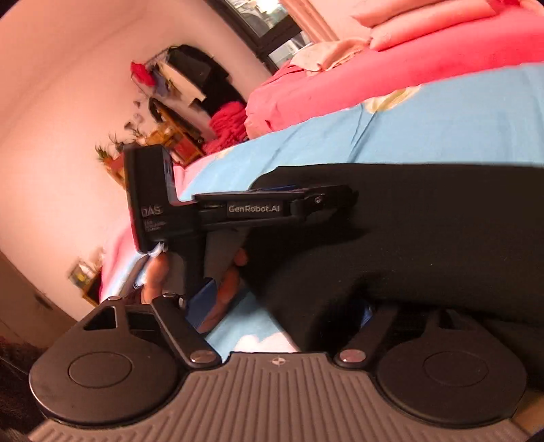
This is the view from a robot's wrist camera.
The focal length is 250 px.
camera depth of the spot at x=247, y=8 (mm): 1599
depth margin the spot at x=216, y=257 over the spot at x=465, y=384 (mm): 161
true distance the spot at x=387, y=75 to the spot at x=250, y=209 (mm): 735
farther object (the spot at x=250, y=209 | the spot at x=197, y=68): spot at x=197, y=68
camera depth of the spot at x=74, y=111 (mm): 1719
the spot at x=387, y=75 camera range (mm): 634
